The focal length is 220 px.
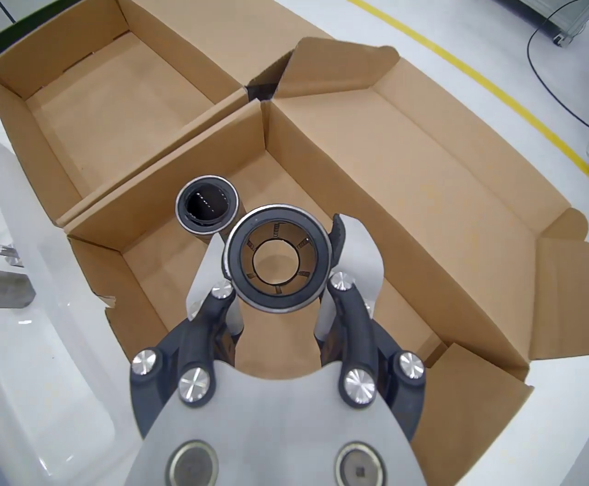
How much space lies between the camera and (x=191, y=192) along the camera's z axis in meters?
0.18

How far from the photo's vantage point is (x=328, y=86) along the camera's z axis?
256 millimetres

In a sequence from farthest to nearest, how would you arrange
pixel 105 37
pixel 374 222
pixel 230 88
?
pixel 105 37
pixel 230 88
pixel 374 222

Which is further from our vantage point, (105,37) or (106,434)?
(105,37)

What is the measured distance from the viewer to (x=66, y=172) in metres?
0.26

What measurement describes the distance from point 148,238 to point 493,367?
0.34 meters

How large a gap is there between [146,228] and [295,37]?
0.36 m

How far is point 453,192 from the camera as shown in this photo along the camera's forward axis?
0.24m

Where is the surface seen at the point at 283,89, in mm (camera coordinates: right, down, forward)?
(-4, -144, 214)

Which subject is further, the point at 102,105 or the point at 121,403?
the point at 102,105

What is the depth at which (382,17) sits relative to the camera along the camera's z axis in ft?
4.33

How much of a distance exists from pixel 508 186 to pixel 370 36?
1501 millimetres

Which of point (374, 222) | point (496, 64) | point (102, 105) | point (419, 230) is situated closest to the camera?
point (419, 230)

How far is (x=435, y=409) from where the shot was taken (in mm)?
165

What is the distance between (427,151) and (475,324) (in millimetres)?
213

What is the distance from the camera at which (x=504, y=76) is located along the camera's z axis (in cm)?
123.9

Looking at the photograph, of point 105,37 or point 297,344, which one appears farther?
point 105,37

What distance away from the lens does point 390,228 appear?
185mm

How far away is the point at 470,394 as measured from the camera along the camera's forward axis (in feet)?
0.52

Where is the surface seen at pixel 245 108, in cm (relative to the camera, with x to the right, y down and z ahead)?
(-4.1, -12.1, 20.9)

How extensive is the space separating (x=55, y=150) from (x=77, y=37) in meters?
0.19

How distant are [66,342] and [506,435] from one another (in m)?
0.46

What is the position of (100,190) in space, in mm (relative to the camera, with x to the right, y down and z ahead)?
(-163, -39, 187)
